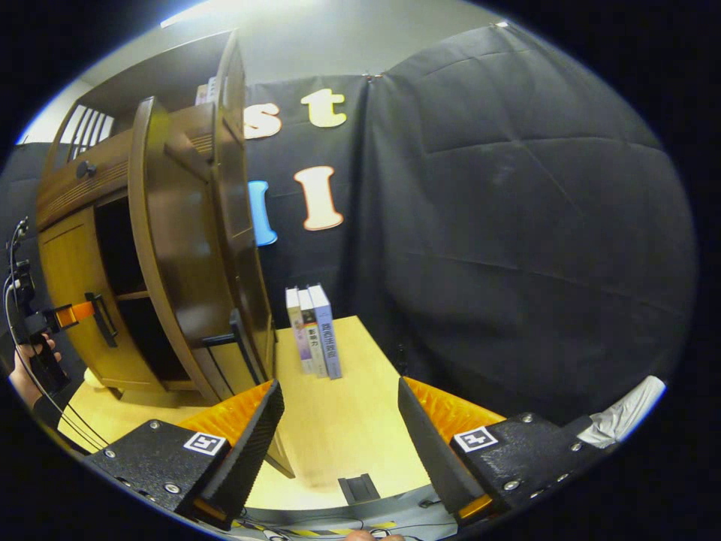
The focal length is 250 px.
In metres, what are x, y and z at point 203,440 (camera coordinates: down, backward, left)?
(0.073, -0.054, 0.057)

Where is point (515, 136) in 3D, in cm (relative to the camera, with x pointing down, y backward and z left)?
(-35.6, -39.4, -37.4)

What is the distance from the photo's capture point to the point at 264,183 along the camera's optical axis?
0.814 metres

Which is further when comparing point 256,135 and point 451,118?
point 256,135

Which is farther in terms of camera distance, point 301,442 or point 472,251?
point 472,251

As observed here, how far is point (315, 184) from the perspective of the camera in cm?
90.0

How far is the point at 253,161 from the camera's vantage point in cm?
79.8

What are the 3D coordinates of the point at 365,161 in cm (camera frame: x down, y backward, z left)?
(-52.4, -93.4, -3.0)

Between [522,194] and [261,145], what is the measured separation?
36.15 inches

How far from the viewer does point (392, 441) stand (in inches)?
12.82

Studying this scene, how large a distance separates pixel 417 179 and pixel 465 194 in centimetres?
19.9

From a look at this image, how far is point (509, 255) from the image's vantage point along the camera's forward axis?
48.9cm

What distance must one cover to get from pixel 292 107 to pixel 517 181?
0.937 metres

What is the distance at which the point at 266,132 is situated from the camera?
0.784 meters

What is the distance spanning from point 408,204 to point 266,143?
62.6 centimetres

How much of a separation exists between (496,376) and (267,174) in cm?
108.4

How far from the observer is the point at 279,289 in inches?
36.83

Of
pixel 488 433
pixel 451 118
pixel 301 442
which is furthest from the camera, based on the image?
pixel 451 118

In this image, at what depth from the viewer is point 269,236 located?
0.856 m

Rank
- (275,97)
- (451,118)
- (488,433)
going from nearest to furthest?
1. (488,433)
2. (451,118)
3. (275,97)

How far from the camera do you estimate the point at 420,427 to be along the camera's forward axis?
9.0 centimetres

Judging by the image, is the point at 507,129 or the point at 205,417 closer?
the point at 205,417

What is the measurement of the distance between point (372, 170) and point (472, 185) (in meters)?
0.493
